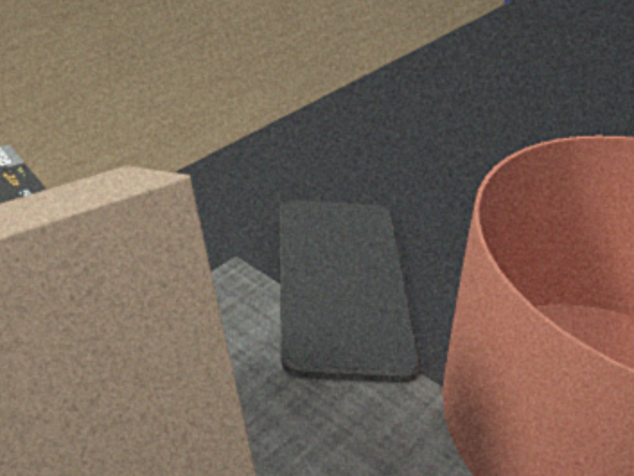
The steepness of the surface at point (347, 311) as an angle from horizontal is 0°.
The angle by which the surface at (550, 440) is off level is 87°.
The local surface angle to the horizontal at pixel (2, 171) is 0°.
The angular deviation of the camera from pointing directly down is 53°.
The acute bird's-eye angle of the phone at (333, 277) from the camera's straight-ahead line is 7°.
